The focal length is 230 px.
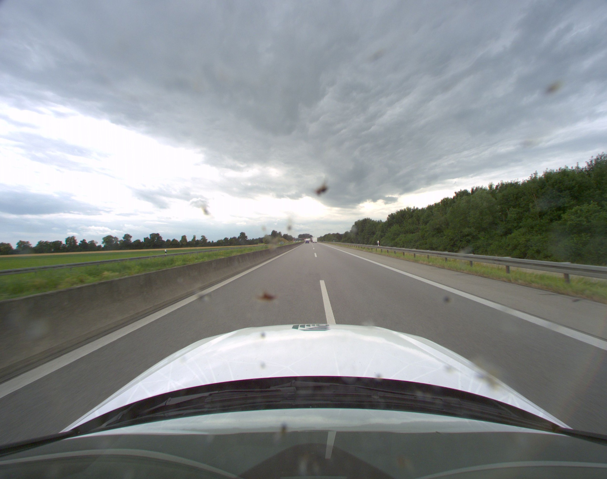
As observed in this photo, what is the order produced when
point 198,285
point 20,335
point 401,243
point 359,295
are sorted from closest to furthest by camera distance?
point 20,335
point 359,295
point 198,285
point 401,243

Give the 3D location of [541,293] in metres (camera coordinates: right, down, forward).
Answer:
(6.10, 1.42, 5.93)

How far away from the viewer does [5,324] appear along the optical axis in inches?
112

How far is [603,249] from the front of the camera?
20.6 meters

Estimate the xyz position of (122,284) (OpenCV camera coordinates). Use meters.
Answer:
(-3.76, 0.93, 4.61)

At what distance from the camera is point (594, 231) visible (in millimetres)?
21786

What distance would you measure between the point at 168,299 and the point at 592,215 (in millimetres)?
36605

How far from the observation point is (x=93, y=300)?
13.0ft

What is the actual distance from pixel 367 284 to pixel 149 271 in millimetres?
6240

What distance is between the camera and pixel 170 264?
7.31 meters

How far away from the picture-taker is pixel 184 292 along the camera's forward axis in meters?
6.42

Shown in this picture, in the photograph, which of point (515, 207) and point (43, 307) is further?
point (515, 207)

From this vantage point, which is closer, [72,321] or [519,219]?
[72,321]

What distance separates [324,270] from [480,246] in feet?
118

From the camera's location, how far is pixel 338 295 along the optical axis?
611 centimetres

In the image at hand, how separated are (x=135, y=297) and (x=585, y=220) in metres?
36.6

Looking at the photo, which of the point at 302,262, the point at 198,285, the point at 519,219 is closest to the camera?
the point at 198,285

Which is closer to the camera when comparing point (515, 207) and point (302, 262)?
point (302, 262)

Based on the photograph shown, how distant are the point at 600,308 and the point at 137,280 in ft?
32.1

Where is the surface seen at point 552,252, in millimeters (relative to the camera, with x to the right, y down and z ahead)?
(27351, 1522, 25344)

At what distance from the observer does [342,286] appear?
24.4 feet

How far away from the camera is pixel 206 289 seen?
723 centimetres

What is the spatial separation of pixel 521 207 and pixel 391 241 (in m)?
43.5
